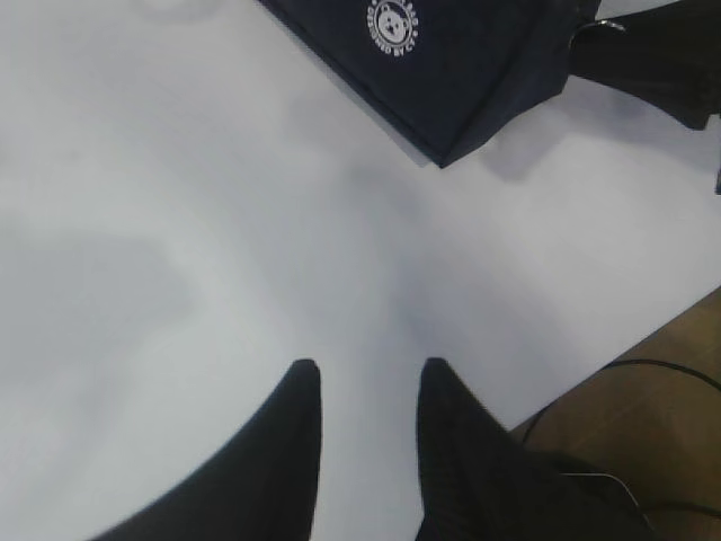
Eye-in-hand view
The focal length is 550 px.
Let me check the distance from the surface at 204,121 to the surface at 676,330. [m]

0.304

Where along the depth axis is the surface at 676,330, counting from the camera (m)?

0.323

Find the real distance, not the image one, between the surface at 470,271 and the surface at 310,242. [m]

0.093

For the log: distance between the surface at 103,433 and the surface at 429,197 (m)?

0.214

